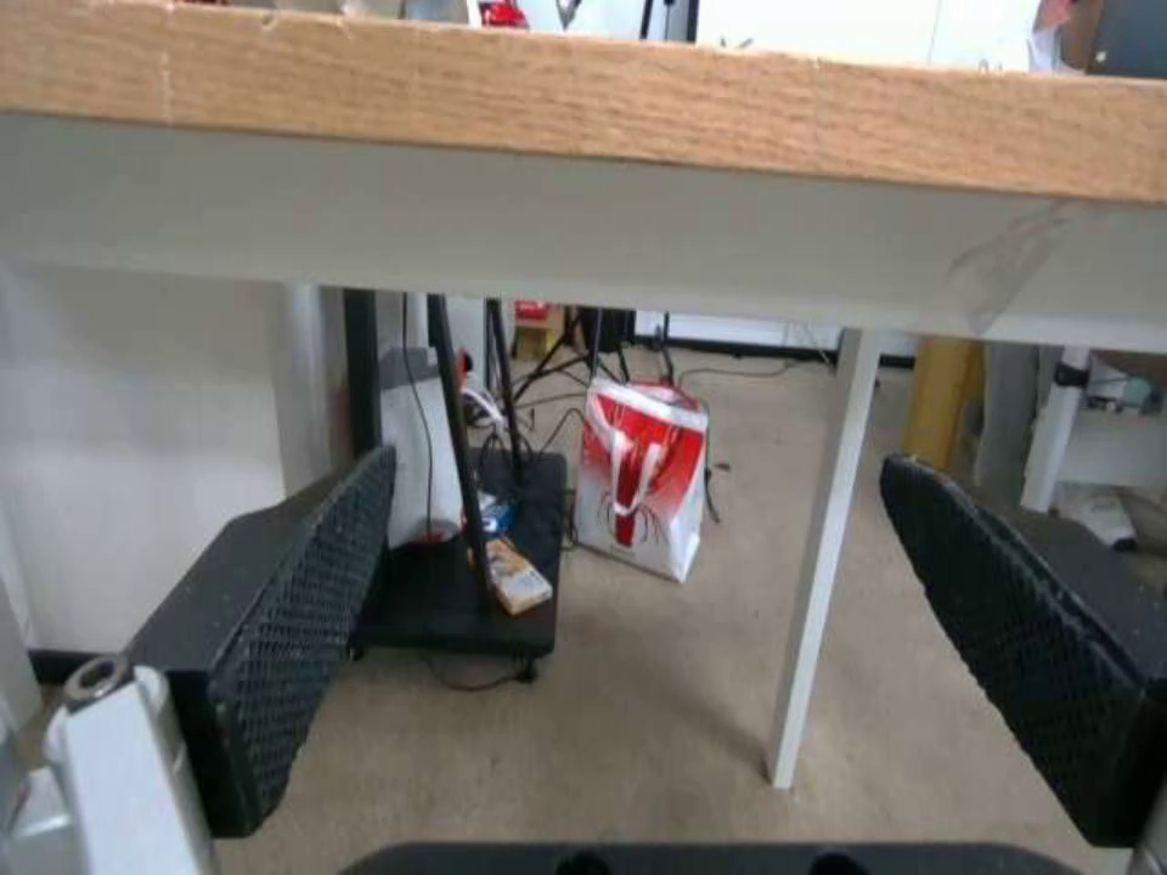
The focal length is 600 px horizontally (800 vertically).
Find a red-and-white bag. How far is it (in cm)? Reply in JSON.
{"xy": [642, 451], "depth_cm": 133.3}
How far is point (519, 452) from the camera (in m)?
1.52
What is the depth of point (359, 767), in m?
0.92
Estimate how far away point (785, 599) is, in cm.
136.8
